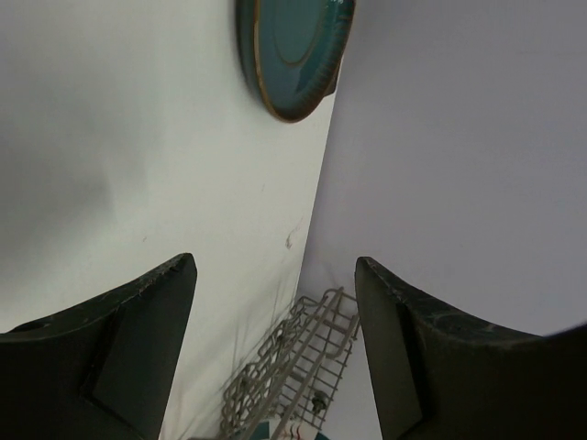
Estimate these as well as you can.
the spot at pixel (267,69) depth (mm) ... 213
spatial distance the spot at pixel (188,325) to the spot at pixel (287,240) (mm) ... 157
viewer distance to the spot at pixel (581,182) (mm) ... 299
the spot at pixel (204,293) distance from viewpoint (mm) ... 262
